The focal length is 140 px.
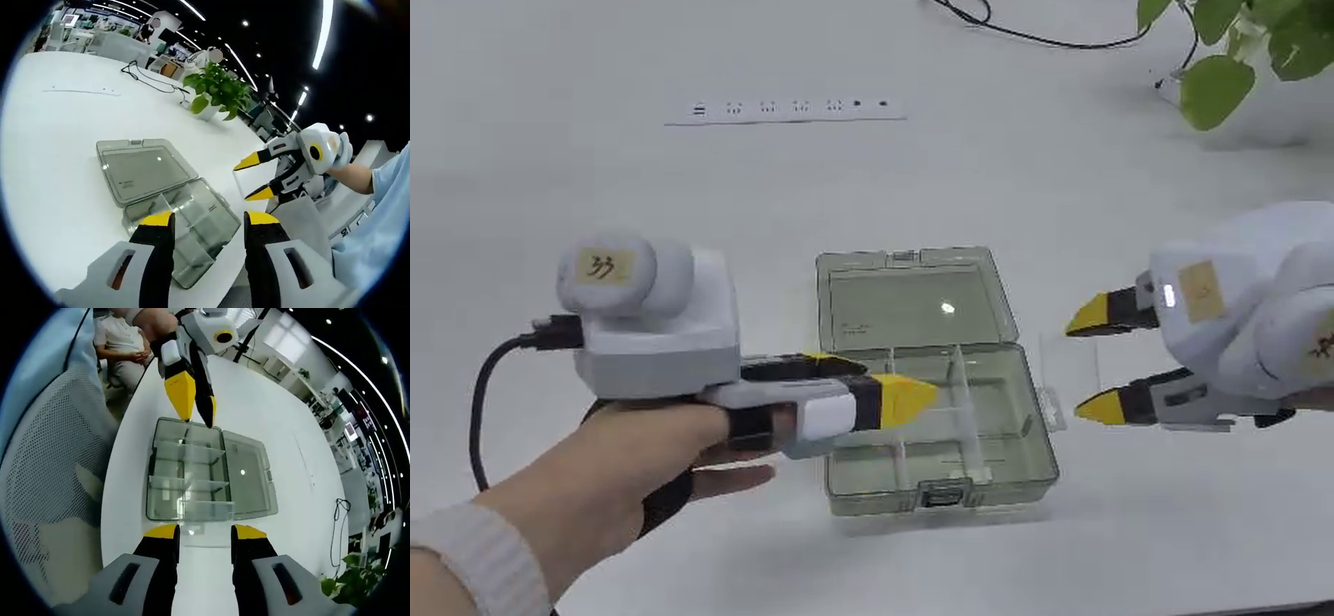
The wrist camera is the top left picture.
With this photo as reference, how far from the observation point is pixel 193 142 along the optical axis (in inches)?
17.25

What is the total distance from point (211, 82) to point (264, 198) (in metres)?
0.543

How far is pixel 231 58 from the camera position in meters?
4.249

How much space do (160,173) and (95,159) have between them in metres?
0.120

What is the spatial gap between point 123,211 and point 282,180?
23.0 centimetres

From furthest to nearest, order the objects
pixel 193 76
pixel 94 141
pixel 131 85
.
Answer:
pixel 193 76
pixel 131 85
pixel 94 141

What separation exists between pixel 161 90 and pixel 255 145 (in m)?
0.836

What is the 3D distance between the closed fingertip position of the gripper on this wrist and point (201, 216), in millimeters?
133

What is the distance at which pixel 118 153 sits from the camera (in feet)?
0.607

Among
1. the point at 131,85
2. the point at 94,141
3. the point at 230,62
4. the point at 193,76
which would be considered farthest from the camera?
the point at 230,62

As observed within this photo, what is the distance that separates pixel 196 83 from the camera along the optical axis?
0.558 meters

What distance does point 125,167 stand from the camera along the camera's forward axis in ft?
0.577

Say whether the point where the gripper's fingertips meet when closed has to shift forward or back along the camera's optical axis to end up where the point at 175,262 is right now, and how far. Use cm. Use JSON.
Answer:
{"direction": "forward", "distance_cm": 2.1}

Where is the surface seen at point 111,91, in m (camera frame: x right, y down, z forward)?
(-0.323, -0.205, 0.328)

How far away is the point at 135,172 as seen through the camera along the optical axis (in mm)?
183

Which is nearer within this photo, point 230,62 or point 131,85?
point 131,85

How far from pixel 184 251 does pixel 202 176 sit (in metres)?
0.196

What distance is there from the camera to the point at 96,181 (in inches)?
5.74

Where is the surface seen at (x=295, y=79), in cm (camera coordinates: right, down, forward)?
(272.6, -230.5, 314.6)

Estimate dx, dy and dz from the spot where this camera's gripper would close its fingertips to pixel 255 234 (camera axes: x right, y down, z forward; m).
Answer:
(0.026, -0.008, -0.046)

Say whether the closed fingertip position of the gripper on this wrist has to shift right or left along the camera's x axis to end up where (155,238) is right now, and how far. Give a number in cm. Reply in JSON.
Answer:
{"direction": "left", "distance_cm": 3.7}

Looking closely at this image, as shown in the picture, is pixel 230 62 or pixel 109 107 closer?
pixel 109 107

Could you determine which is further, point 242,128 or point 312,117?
point 312,117

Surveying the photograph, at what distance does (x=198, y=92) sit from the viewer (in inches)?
22.64

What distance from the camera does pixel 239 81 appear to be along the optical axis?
1.940ft

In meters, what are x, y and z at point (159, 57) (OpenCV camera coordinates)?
(-0.954, -1.852, 2.008)

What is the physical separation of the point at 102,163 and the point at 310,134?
0.298 m
